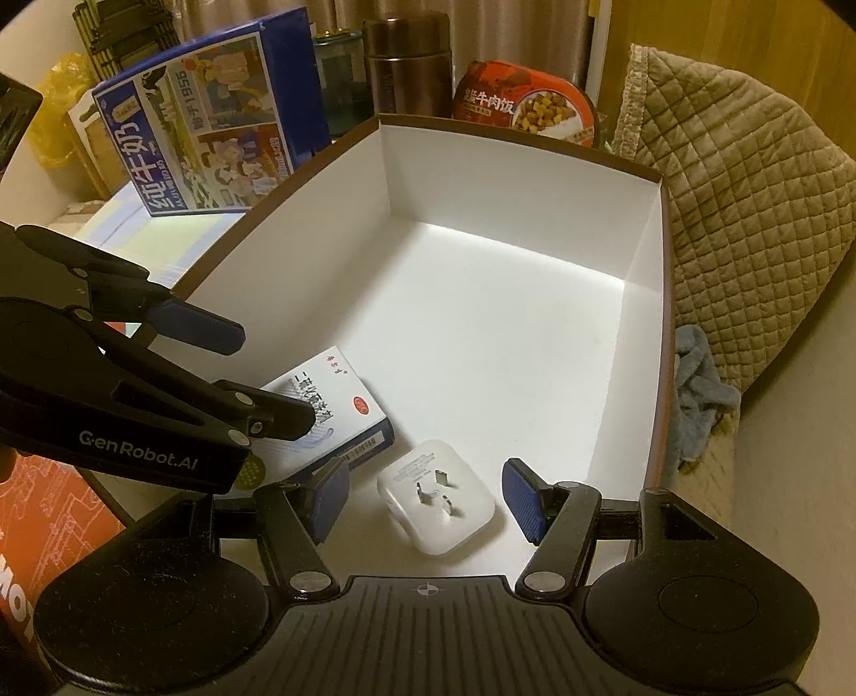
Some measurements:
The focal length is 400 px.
| object width the white plug adapter near (429,489) | 4.9 centimetres |
| closest between the cardboard box near (215,119) and the white plug adapter near (429,489) | the white plug adapter |
| estimated 3D distance, the white plug adapter near (429,489) to the cardboard box near (215,119) | 40.1 centimetres |
